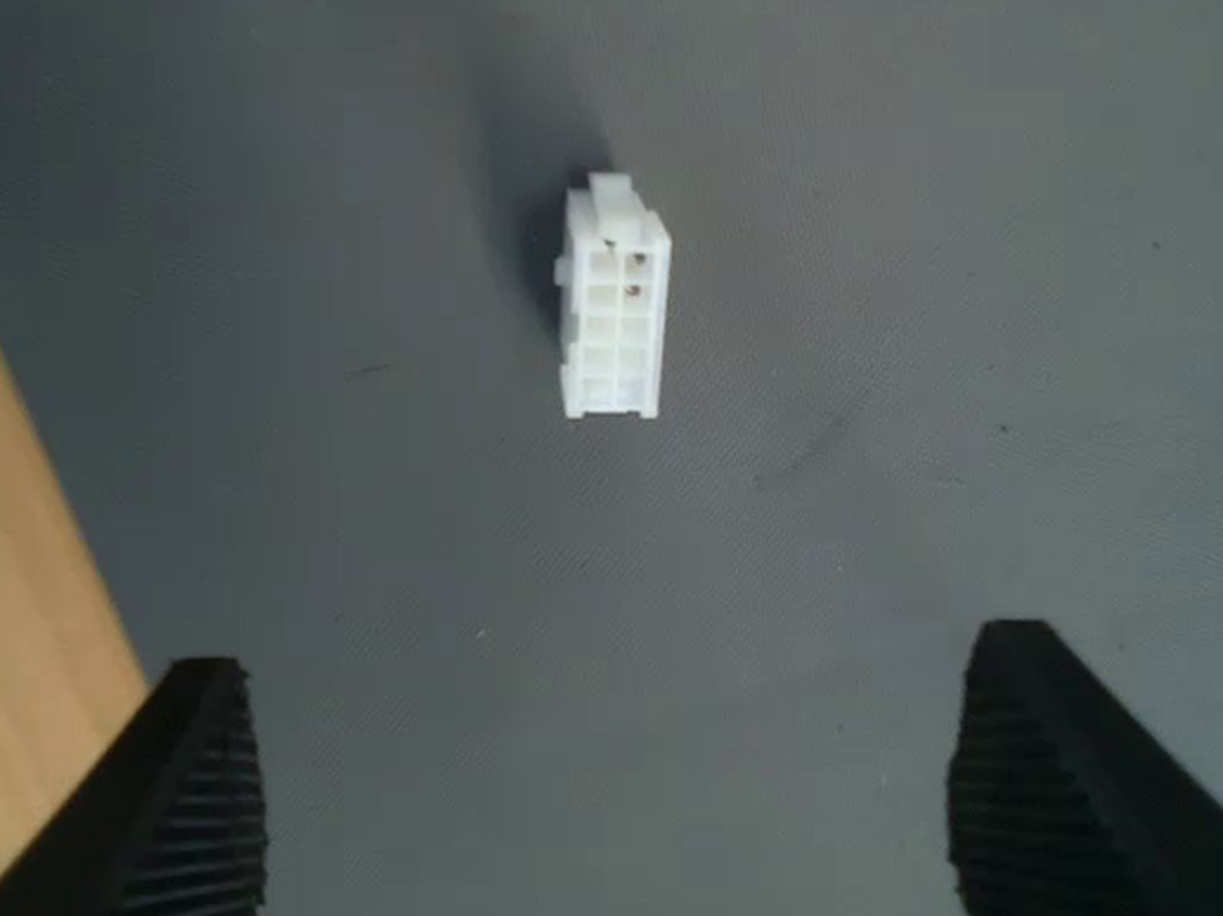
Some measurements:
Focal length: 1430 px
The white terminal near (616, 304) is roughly 1.3 cm across.
